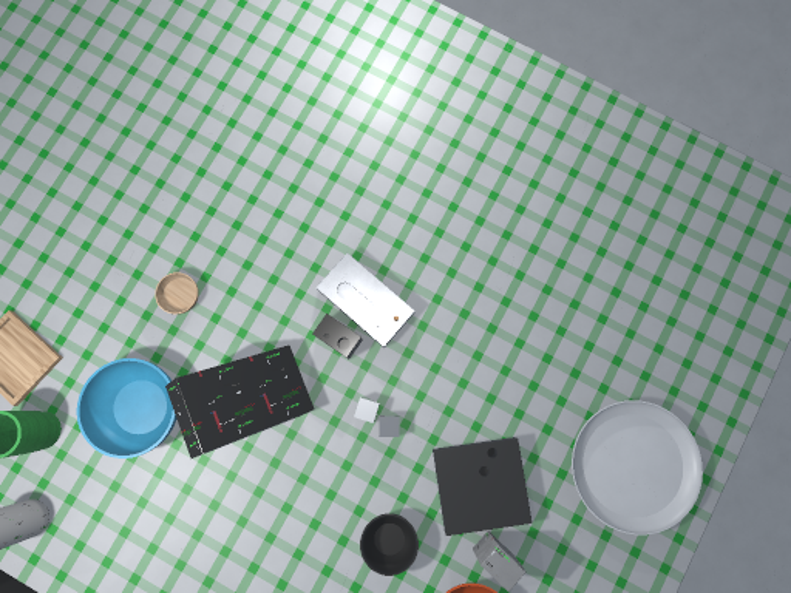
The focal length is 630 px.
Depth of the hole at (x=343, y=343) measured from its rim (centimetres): 2.4 centimeters
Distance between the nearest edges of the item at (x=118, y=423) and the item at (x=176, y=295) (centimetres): 7.8 centimeters
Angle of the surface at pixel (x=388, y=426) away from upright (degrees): 90°
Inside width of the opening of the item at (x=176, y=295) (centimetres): 6.0 centimeters
